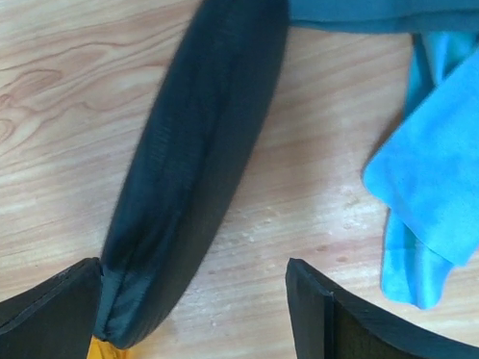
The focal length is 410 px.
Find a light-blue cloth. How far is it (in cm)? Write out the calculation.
Pixel: (438, 174)
Opposite edges: (425, 308), (451, 32)
Size in the image = sqrt((451 - 425)^2 + (308 - 32)^2) = 277 px
True size ≈ 11.7 cm
Depth = focal length * true size / size in the image = 410 * 11.7 / 277 = 17.3 cm
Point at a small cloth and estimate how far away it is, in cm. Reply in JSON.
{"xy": [369, 11], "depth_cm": 16.3}
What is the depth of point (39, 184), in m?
0.22
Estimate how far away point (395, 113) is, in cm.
18.0
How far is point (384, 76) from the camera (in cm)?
17.6
